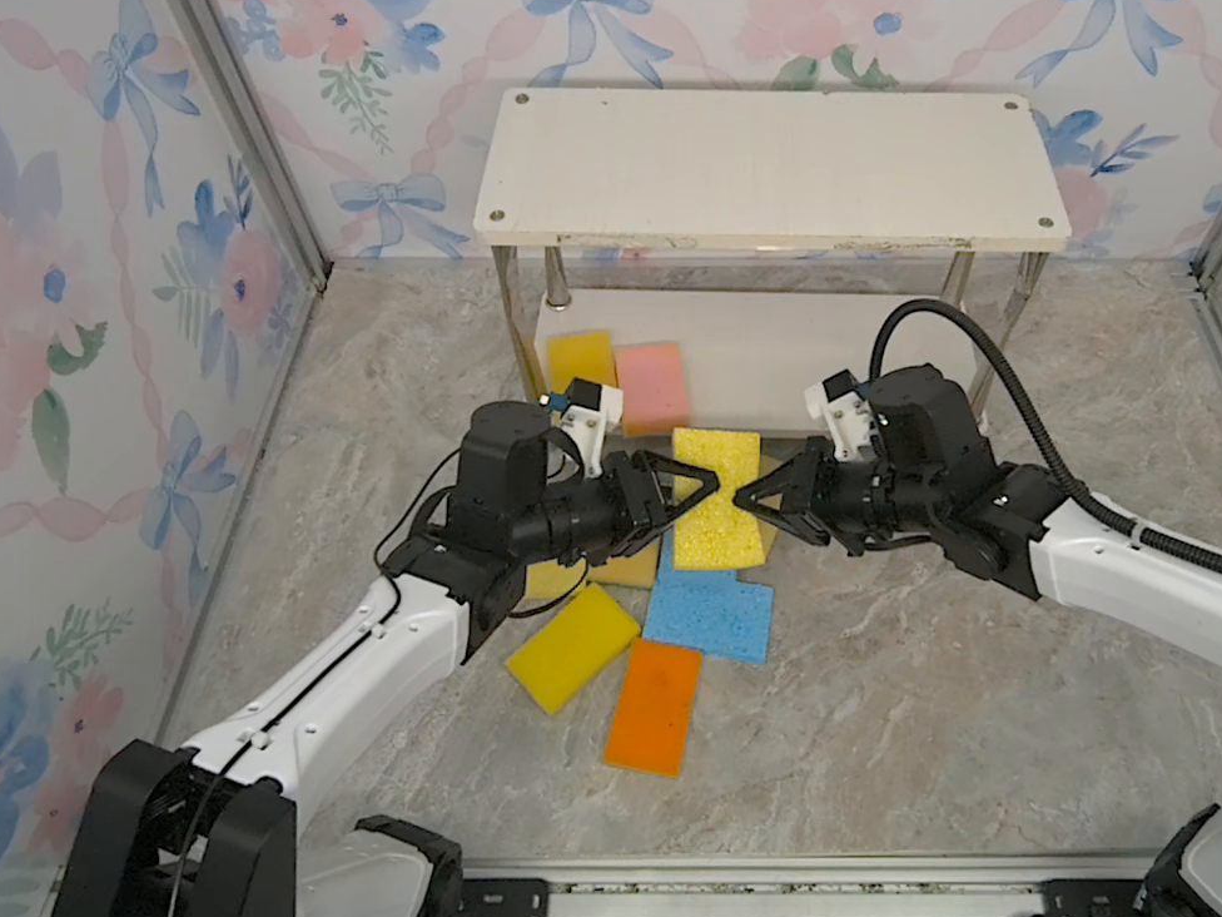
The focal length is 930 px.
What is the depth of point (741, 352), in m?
1.055
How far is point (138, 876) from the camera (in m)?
0.451
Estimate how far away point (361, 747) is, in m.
0.516
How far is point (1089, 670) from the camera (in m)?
0.897
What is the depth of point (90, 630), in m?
0.819
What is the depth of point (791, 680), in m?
0.887
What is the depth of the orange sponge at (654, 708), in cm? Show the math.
True span ≈ 11.9 cm
Endpoints: (642, 774), (667, 641)
Span in the image = √((667 − 642)² + (774 − 641)²) = 135 px
Distance = focal length × true span / span in the image = 930 × 11.9 / 135 = 82.0 cm
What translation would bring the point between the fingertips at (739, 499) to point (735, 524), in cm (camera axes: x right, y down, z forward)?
-0.4, 1.9, -1.6
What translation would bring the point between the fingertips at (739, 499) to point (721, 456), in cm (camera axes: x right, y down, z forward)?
-1.5, -3.6, 1.1
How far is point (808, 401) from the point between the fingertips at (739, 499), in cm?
10.3
